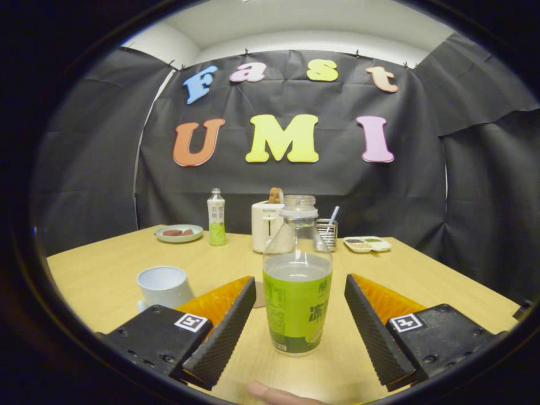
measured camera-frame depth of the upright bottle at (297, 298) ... 12.3 centimetres
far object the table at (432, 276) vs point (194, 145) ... point (194, 145)
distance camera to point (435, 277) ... 24.9 centimetres
